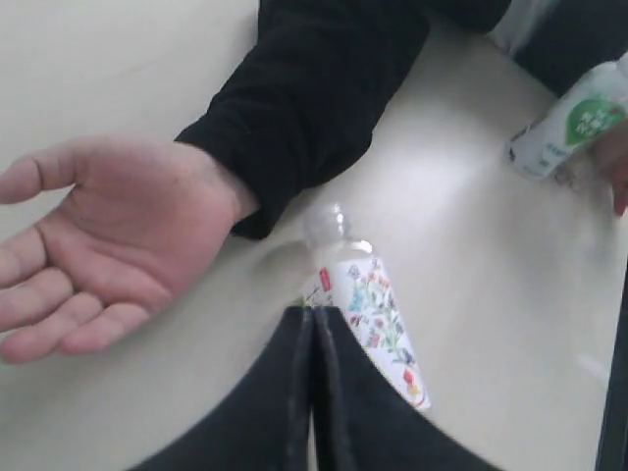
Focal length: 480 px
point x=325, y=226 depth (from camera):
39.8 cm.
point x=69, y=382 vs point x=325, y=417 nearer:
Point x=325, y=417.
camera range to point x=625, y=189:
62.8 cm.
point x=320, y=224–point x=325, y=417 distance:
31.5 cm.
farther target (point x=320, y=224, point x=474, y=152):
Point x=474, y=152.
